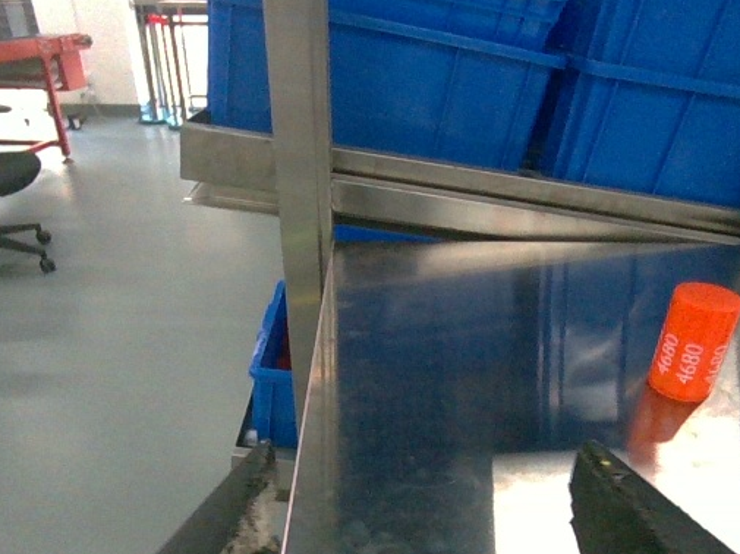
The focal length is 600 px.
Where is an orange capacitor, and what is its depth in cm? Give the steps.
Pixel: (693, 343)
Edge pixels: (674, 400), (713, 283)
Apparent span = sqrt((713 - 674)**2 + (400 - 283)**2) = 123 px
Actual span ~ 9.4 cm
Depth = focal length * actual span / apparent span = 600 * 9.4 / 123 = 45.9 cm
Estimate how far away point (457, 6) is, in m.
0.744
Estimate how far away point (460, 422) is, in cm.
43.7
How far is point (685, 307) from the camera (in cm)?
43.1
